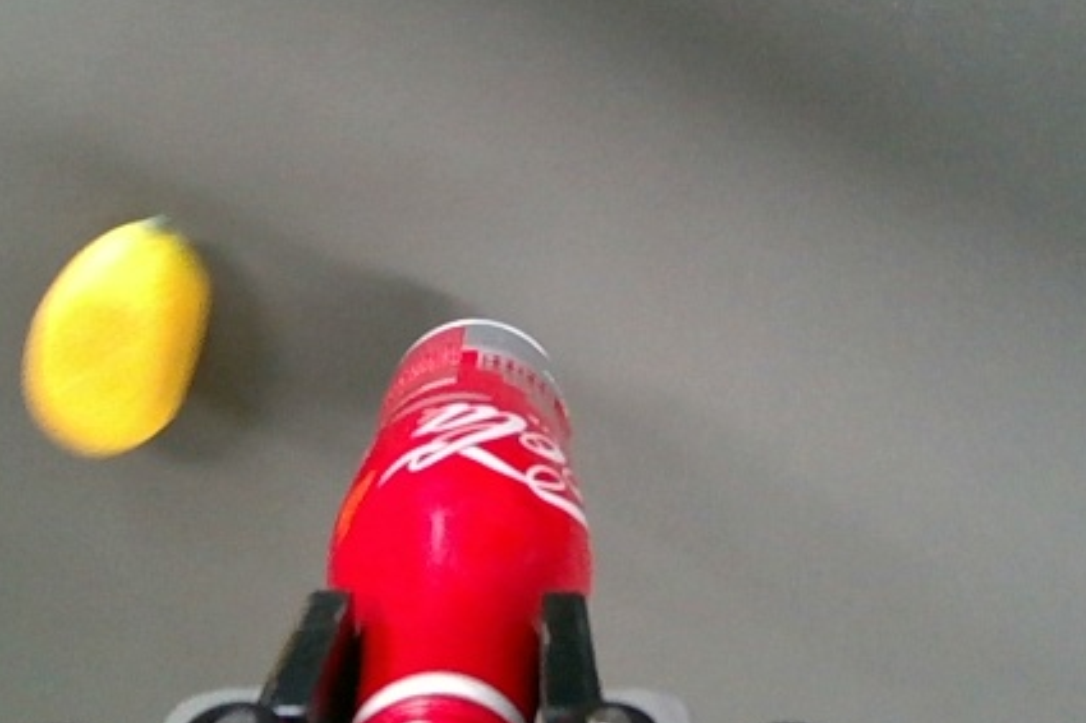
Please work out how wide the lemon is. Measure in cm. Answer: ~5.5 cm
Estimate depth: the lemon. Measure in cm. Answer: ~32.5 cm
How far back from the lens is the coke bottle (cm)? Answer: ~15.7 cm
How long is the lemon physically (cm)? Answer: ~8.5 cm
